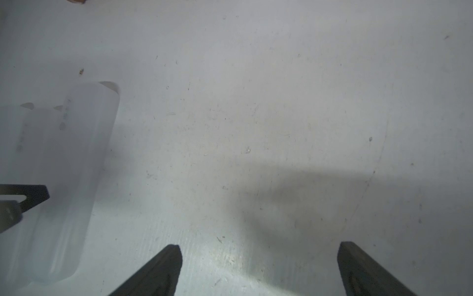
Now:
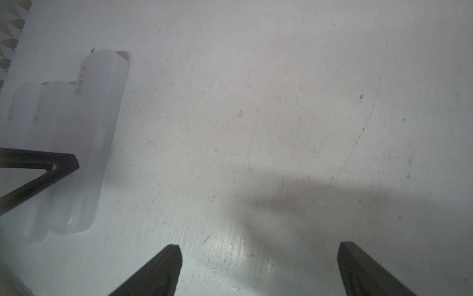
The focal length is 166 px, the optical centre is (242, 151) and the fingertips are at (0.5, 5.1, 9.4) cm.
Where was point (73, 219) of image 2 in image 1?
[57, 264]
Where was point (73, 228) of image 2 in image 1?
[57, 275]
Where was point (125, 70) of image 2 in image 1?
[114, 102]
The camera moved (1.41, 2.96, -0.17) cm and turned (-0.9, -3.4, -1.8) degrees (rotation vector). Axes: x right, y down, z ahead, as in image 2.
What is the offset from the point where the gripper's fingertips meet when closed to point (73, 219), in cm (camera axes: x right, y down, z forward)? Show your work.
Same point in image 1: (57, 264)
Lens distortion: small, but non-square pixels can throw off triangulation
Depth by eye ≈ 18.6 cm
Right of the camera ≈ -19.1 cm
Down from the camera ≈ 7.1 cm
From the fingertips = (right, down, depth) − fingertips = (-19.1, 7.1, 18.6) − (0.5, 5.1, 9.4) = (-19.6, 2.0, 9.2) cm
Would closing now pinch that exact spot? no
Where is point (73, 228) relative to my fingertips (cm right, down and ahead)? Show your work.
Same point in image 1: (57, 275)
Lens distortion: small, but non-square pixels can throw off triangulation
Depth by eye ≈ 18.6 cm
Right of the camera ≈ -19.1 cm
Down from the camera ≈ 8.0 cm
From the fingertips = (right, down, depth) − fingertips = (-19.1, 8.0, 18.6) − (0.5, 5.1, 9.4) = (-19.6, 2.9, 9.2) cm
Would closing now pinch that exact spot? no
